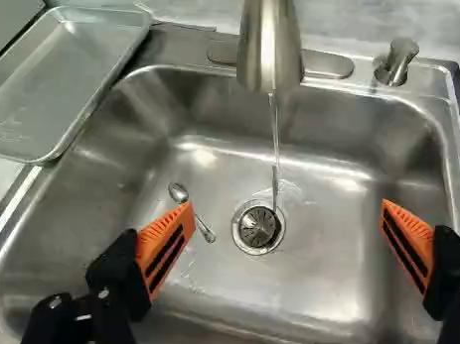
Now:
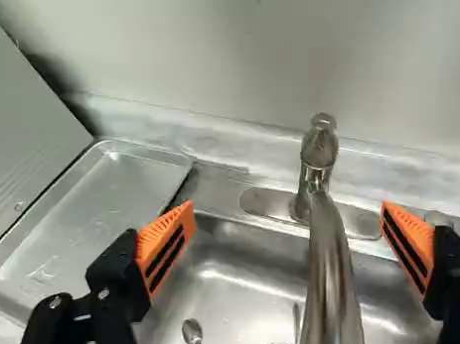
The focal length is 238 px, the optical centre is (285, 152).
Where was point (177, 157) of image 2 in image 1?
[134, 15]
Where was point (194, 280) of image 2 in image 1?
[175, 149]
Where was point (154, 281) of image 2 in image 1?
on the gripper
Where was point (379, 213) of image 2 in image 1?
[348, 57]
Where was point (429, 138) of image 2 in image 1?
out of view
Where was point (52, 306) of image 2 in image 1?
on the gripper
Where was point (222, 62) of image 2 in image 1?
out of view
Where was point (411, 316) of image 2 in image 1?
[379, 163]
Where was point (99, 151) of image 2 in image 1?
[54, 18]
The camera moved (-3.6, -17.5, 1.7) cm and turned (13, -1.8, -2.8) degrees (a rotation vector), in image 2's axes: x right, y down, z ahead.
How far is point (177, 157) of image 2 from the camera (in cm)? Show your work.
Match in image 1: (134, 15)
Lens distortion: small
Corrected for the turn = (134, 15) rotated by (-13, 1.8, 2.8) degrees = (163, 75)
Parallax in y = 75 - 157 = -82 px
Pixels from centre = 75 - 152 = -77 px
Depth = (focal length · move down - pixels from centre · move ahead) / parallax = (238 · (-17.5) - (-77) · 1.7) / (-82) = (-4165 - (-130.9)) / (-82) = -4034.1 / (-82) = 49.2 cm
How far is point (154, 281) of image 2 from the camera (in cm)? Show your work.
Match in image 1: it moves with the camera, so can't triangulate
Depth by eye ≈ 13.0 cm
